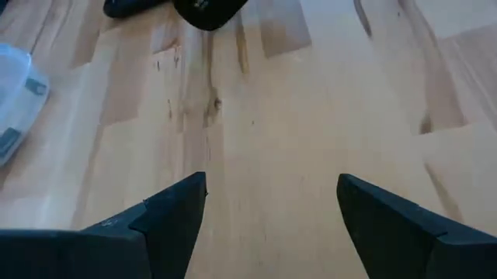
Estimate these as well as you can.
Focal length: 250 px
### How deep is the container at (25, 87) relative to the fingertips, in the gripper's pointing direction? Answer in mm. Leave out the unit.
198

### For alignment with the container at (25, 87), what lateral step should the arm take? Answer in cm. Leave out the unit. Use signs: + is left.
27.5

